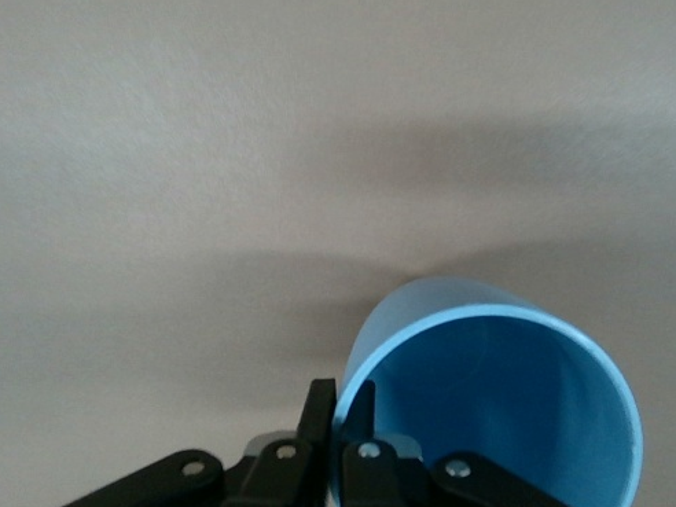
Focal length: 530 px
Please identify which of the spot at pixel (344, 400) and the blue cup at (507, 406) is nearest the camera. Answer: spot at pixel (344, 400)
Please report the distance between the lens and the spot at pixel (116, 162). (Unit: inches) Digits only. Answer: 9.3
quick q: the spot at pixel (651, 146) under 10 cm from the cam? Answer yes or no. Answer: No.
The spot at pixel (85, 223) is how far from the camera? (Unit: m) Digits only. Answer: 0.241
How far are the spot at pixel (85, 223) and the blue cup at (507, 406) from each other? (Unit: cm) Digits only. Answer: 19.5
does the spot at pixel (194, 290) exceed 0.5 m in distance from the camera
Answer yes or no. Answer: No.
